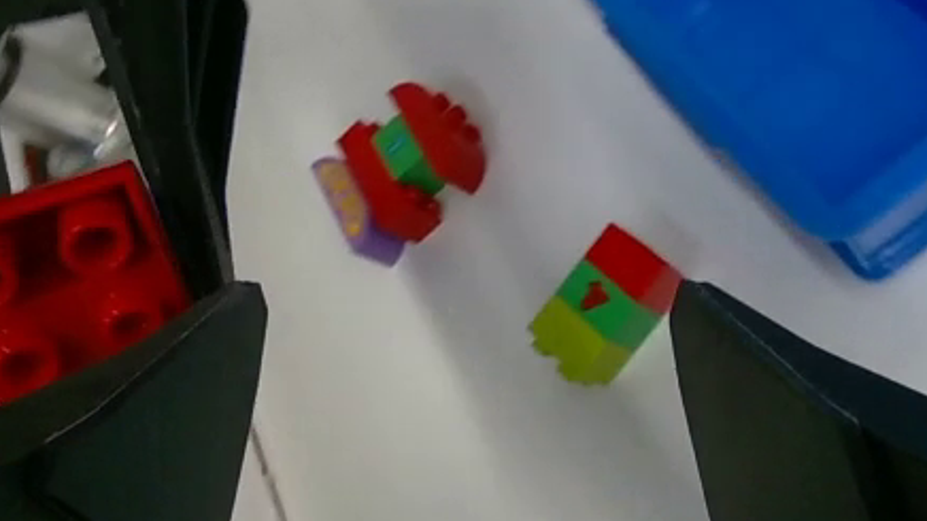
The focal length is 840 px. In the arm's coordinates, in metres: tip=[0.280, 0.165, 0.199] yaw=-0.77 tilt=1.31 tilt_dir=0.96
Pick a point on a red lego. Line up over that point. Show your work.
Red lego: at (47, 277)
Spot straight below the gripper: (754, 435)
Error right in the picture ≈ -0.040 m
Error up in the picture ≈ -0.002 m
Picture right, in the arm's axes = (cos(yaw), sin(yaw)) = (cos(-0.77), sin(-0.77)) = (0.718, -0.696)
Picture up, in the arm's axes = (-sin(yaw), cos(yaw)) = (0.696, 0.718)
Move = error right * picture right + error up * picture up = -0.040 * (0.718, -0.696) + (-0.002) * (0.696, 0.718) = (-0.030, 0.026) m
New position = tip + move = (0.280, 0.165) + (-0.030, 0.026) = (0.250, 0.191) m
Distance to move = sqrt((-0.030)^2 + 0.026^2) = 0.040 m
Lined up to begin with (within 0.02 m)? 0.040 >= 0.02, so no
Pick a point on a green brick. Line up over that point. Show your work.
Green brick: at (396, 145)
Spot straight below the gripper: (754, 435)
Error right in the picture ≈ -0.149 m
Error up in the picture ≈ 0.148 m
Picture right, in the arm's axes = (cos(yaw), sin(yaw)) = (cos(-0.77), sin(-0.77)) = (0.718, -0.696)
Picture up, in the arm's axes = (-sin(yaw), cos(yaw)) = (0.696, 0.718)
Move = error right * picture right + error up * picture up = -0.149 * (0.718, -0.696) + 0.148 * (0.696, 0.718) = (-0.004, 0.210) m
New position = tip + move = (0.280, 0.165) + (-0.004, 0.210) = (0.276, 0.375) m
Distance to move = sqrt((-0.004)^2 + 0.210^2) = 0.210 m
Lined up to begin with (within 0.02 m)? 0.210 >= 0.02, so no
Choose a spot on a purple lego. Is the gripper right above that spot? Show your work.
Purple lego: at (368, 241)
Spot straight below the gripper: (754, 435)
Error right in the picture ≈ -0.169 m
Error up in the picture ≈ 0.104 m
Picture right, in the arm's axes = (cos(yaw), sin(yaw)) = (cos(-0.77), sin(-0.77)) = (0.718, -0.696)
Picture up, in the arm's axes = (-sin(yaw), cos(yaw)) = (0.696, 0.718)
Move = error right * picture right + error up * picture up = -0.169 * (0.718, -0.696) + 0.104 * (0.696, 0.718) = (-0.049, 0.192) m
New position = tip + move = (0.280, 0.165) + (-0.049, 0.192) = (0.231, 0.357) m
Distance to move = sqrt((-0.049)^2 + 0.192^2) = 0.198 m
Lined up (within 0.02 m)? 0.198 >= 0.02, so no
